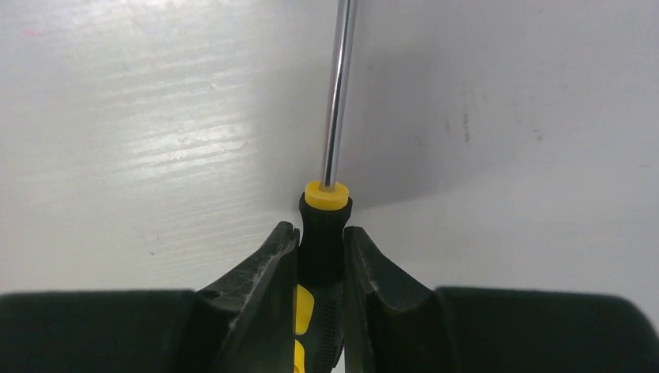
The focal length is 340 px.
Seen from the camera, which is farther off, pixel x=219, y=251 or pixel x=254, y=100? Answer in JSON.
=> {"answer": "pixel x=219, y=251"}
Find the distance between pixel x=106, y=59 and the camera. Use metres. Answer in JSON.
=> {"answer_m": 0.116}
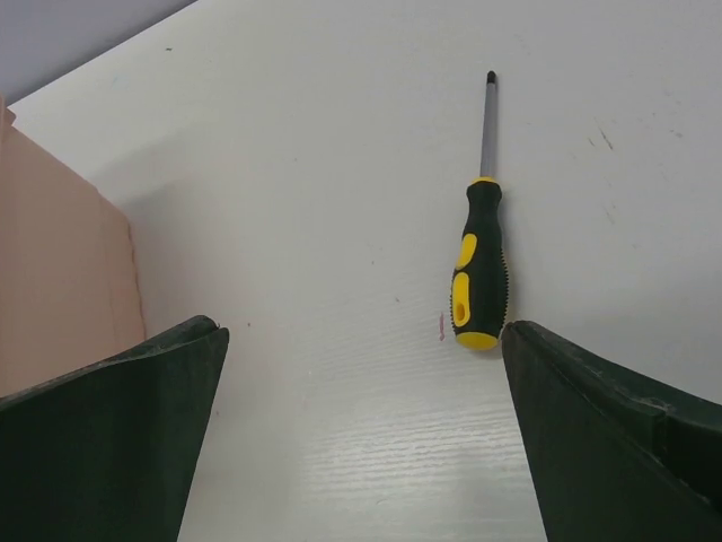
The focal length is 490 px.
Seen from the camera, which is farther off, pixel x=573, y=329 or pixel x=80, y=449? Answer in JSON.
=> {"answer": "pixel x=573, y=329"}
Find the distance between pixel x=372, y=193 and the camera. Use metres. Answer in JSON.
=> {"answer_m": 0.322}
